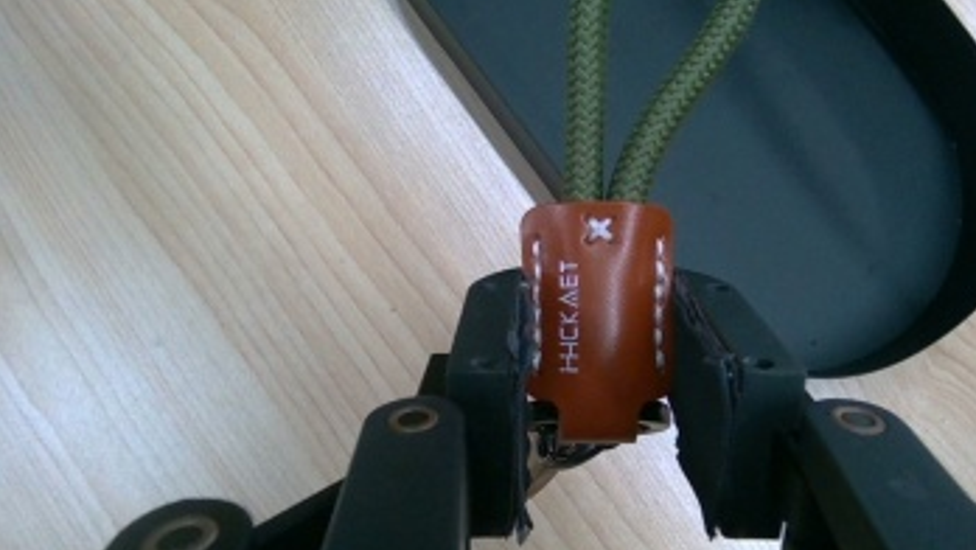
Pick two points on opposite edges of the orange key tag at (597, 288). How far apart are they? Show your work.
True size ≈ 3.6 cm
Opposite edges: (597, 203), (597, 441)
Size in the image = 441 − 203 = 238 px
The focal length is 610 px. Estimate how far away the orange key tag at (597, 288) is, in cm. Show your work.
Depth = focal length × true size ÷ size in the image = 610 × 3.6 ÷ 238 = 9.2 cm
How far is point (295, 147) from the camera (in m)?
0.232
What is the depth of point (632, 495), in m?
0.220
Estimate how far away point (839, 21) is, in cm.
24.9
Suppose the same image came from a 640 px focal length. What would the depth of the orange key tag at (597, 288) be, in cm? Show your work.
Depth = focal length × true size ÷ size in the image = 640 × 3.6 ÷ 238 = 9.7 cm
